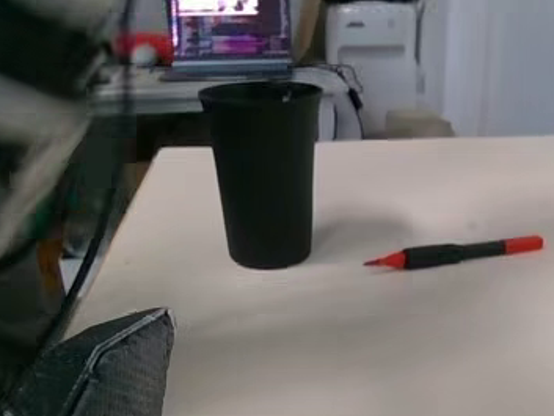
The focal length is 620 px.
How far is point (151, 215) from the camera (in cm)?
52.0
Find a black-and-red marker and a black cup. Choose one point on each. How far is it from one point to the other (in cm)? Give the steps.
Black-and-red marker: at (433, 256), depth ≈ 42.0 cm
Black cup: at (280, 167), depth ≈ 38.9 cm
Gap in the image plane ≈ 11.6 cm
Depth gap = 42.0 − 38.9 = 3.1 cm
Straight-line distance = √(gap in the image plane² + depth gap²) = √(11.6² + 3.1²) = 12.0 cm
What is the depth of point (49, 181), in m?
0.28
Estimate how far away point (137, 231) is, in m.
0.49
